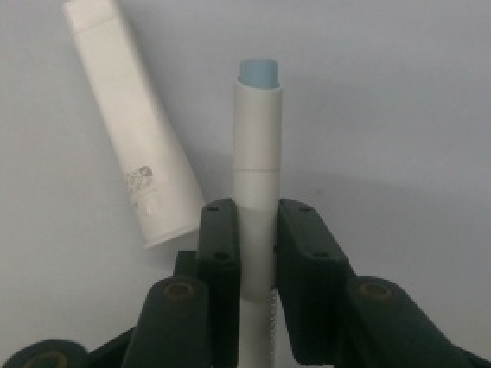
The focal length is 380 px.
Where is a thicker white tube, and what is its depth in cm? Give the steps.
Pixel: (166, 197)
Edges: (105, 125), (159, 106)
Size in pixels = √((159 − 105)² + (125 − 106)²) = 57 px
Real size ≈ 1.9 cm
Depth = focal length × real size ÷ size in pixels = 380 × 1.9 ÷ 57 = 12.7 cm
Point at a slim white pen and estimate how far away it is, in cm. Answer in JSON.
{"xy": [258, 109], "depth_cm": 8.3}
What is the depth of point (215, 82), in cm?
14.5
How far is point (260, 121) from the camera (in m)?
0.083
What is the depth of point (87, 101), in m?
0.147
